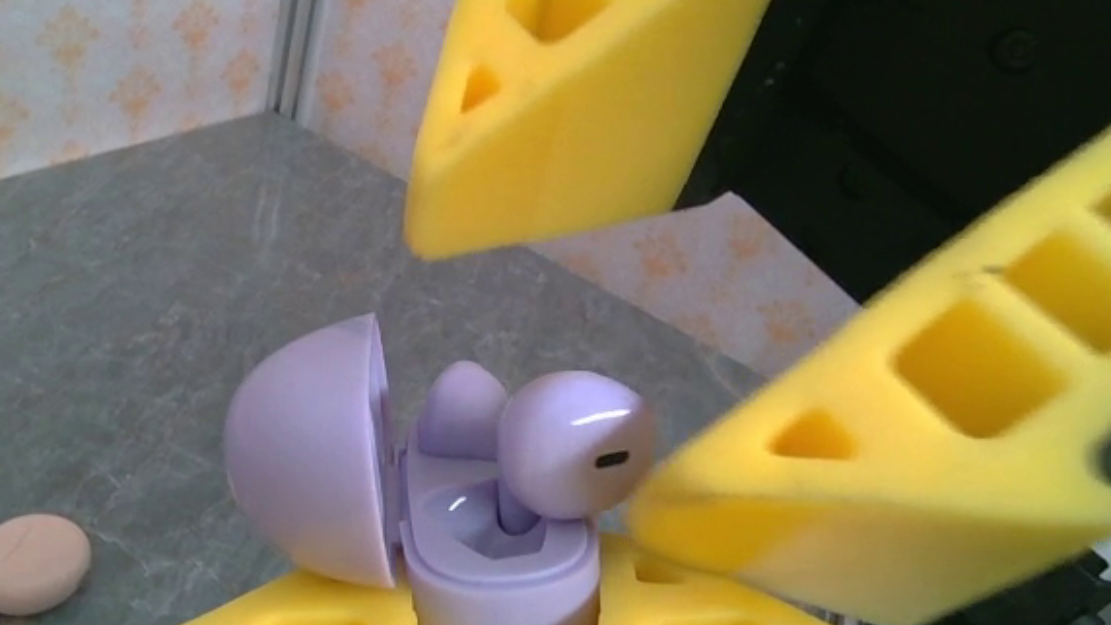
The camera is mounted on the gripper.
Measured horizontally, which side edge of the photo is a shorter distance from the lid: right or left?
left
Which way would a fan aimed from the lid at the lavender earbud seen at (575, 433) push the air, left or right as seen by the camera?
right
